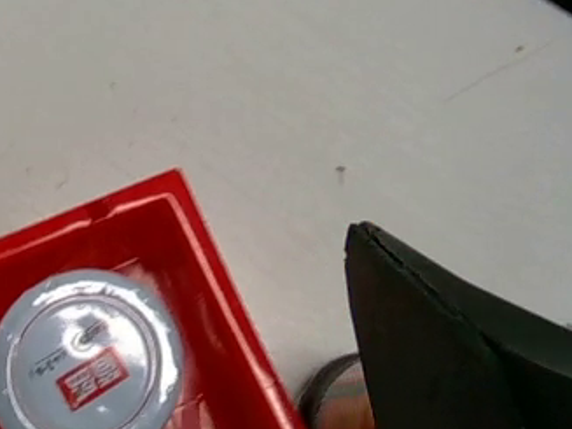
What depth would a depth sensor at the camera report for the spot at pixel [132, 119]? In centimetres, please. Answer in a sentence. The camera is separated from the spot at pixel [132, 119] by 33.9 centimetres.
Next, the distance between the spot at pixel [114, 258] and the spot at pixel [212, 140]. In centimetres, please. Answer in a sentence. The spot at pixel [114, 258] and the spot at pixel [212, 140] sit about 11.6 centimetres from each other.
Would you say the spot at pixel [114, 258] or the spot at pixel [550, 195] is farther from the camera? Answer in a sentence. Comparing the spot at pixel [114, 258] with the spot at pixel [550, 195], the object at greater depth is the spot at pixel [550, 195].
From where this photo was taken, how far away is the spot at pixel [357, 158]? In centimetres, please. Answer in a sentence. The camera's distance to the spot at pixel [357, 158] comes out to 36.1 centimetres.
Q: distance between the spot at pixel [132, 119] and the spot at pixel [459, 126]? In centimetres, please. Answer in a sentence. distance from the spot at pixel [132, 119] to the spot at pixel [459, 126] is roughly 17.4 centimetres
